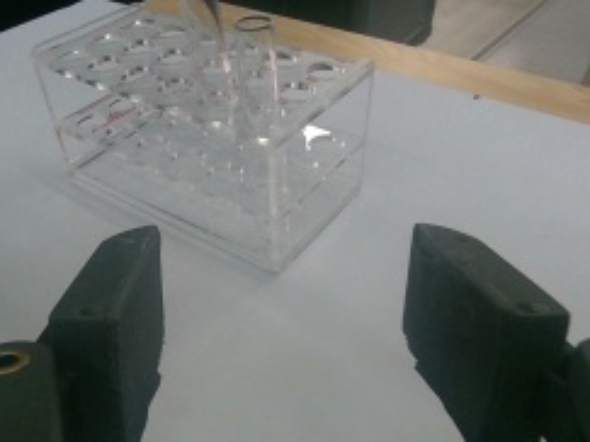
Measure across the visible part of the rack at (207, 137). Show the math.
Actual size ≈ 18.6 cm
Opposite edges: (41, 43), (357, 182)
Size in the image = √((357 − 41)² + (182 − 43)²) = 345 px
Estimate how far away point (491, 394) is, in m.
0.08
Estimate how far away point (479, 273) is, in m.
0.09
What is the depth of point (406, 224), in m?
0.27
